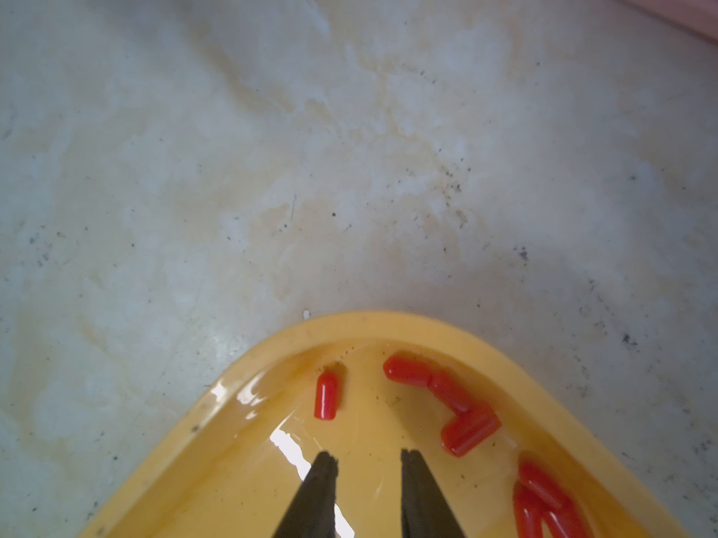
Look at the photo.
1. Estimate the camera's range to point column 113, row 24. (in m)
0.153 m
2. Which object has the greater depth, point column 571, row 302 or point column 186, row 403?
Point column 186, row 403
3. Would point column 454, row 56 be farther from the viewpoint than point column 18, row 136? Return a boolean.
False
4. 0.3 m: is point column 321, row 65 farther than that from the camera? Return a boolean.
False
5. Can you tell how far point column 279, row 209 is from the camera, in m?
0.138 m
